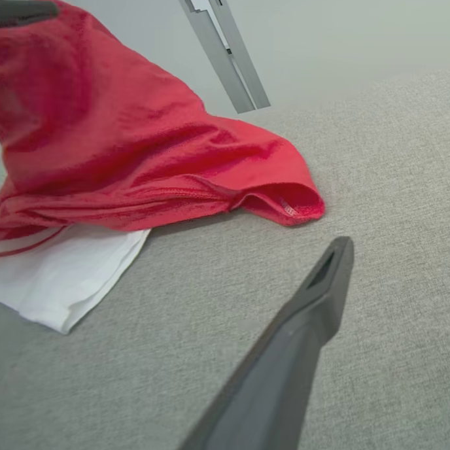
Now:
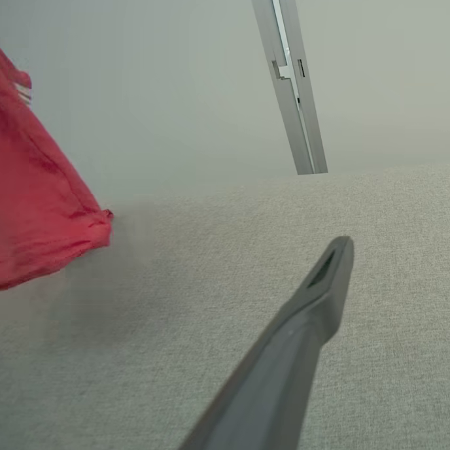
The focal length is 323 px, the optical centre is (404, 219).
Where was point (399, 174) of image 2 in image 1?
[342, 93]
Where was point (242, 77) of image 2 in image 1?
[152, 17]
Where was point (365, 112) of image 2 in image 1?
[301, 37]
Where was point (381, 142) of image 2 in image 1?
[327, 71]
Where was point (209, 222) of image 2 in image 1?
hidden
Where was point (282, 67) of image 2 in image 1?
out of view
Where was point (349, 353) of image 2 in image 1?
[292, 275]
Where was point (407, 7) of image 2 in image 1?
out of view
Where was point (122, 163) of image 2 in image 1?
hidden
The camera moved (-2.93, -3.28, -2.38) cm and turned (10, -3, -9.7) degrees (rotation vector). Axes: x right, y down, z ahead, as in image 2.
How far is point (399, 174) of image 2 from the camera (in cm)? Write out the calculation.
In image 1: (342, 93)
Lens distortion: small
Corrected for the turn = (342, 93) rotated by (-10, 3, 9.7) degrees = (378, 148)
Disparity in y = 148 - 174 = -26 px
Pixels from centre = 148 - 219 = -71 px
Depth = (focal length * move down - pixels from centre * move ahead) / disparity = (323 * (-3.28) - (-71) * (-2.38)) / (-26) = (-1059.44 - 168.98) / (-26) = -1228.42 / (-26) = 47.2 cm
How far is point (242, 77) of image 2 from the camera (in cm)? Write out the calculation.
In image 1: (152, 17)
Lens distortion: too large to triangulate
Estimated depth ≈ 68.1 cm
